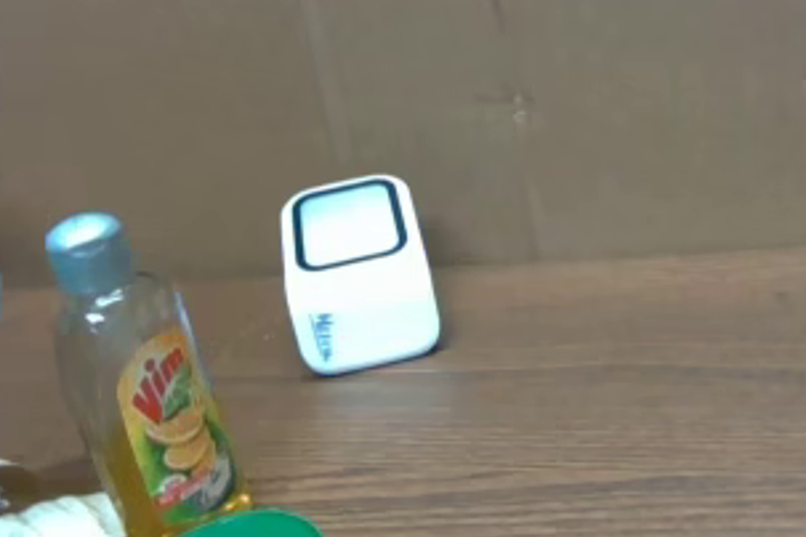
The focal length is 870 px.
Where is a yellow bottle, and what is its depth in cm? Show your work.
Location: (131, 373)
Endpoints: (66, 401), (196, 354)
Span in the image = √((196 − 66)² + (401 − 354)²) = 138 px
Real span ≈ 5.9 cm
Distance = focal length × real span ÷ span in the image = 870 × 5.9 ÷ 138 = 37.2 cm
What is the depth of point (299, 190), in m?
0.691
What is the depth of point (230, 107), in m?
0.675
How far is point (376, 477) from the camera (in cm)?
44.3
